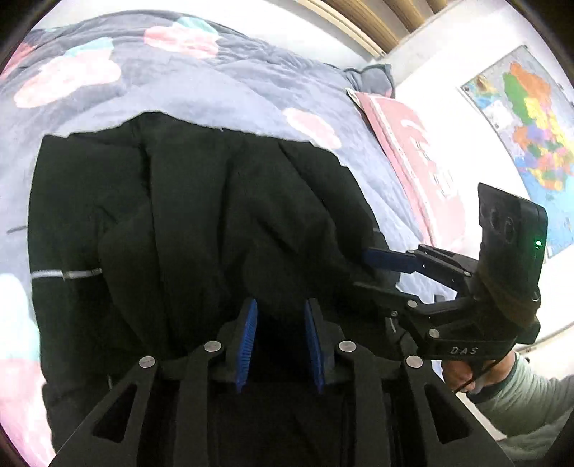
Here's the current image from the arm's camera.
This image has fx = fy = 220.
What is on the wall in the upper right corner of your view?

It is a colourful map.

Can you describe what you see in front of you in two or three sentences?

A large piece of black fabric, which looks like a garment, is spread over a bed with a grey-blue floral cover. My gripper's dark fingers are at the bottom of the view, and a person's hand holds another black gripper on the right. Something pink lies near the edge of the bed, and a colourful map hangs on the wall.

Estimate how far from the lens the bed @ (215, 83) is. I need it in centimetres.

34.5 cm

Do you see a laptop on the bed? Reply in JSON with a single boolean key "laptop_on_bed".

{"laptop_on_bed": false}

